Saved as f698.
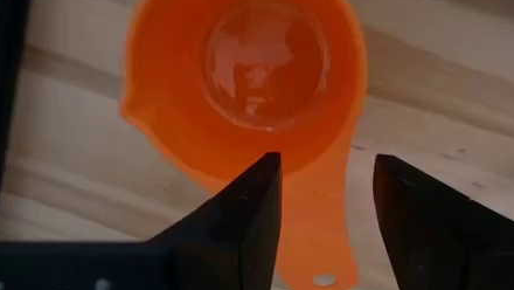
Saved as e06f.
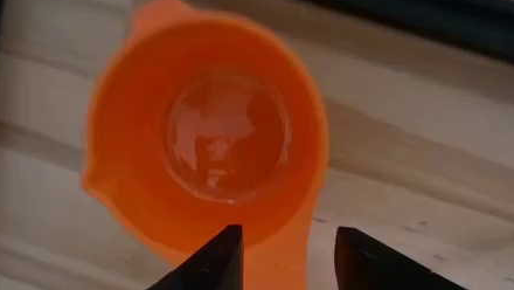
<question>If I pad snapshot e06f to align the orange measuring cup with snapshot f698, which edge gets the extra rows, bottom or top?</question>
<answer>bottom</answer>
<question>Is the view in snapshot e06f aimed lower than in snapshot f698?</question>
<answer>no</answer>
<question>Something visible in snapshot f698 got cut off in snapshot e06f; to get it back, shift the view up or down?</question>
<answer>down</answer>
